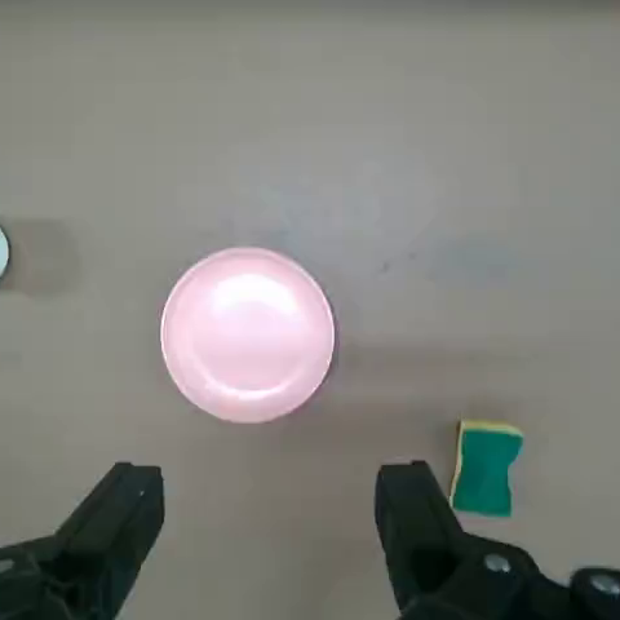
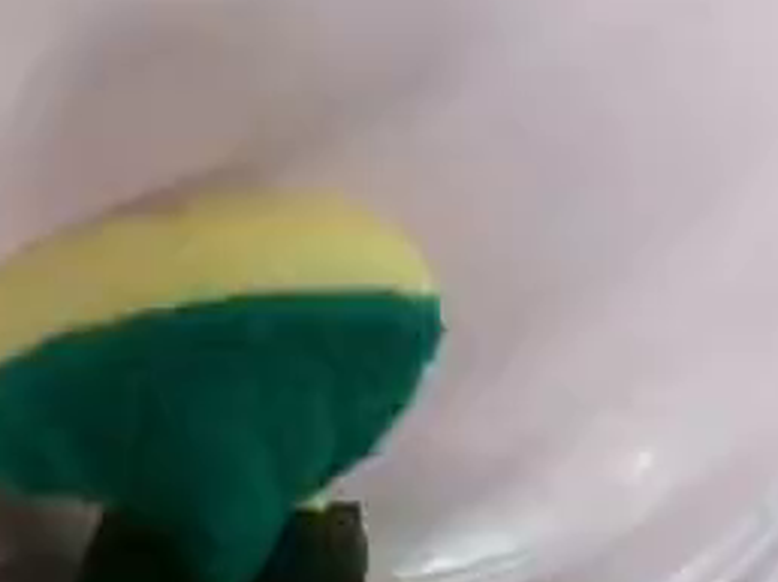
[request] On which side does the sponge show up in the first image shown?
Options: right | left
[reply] right
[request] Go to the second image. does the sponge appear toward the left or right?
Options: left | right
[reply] left
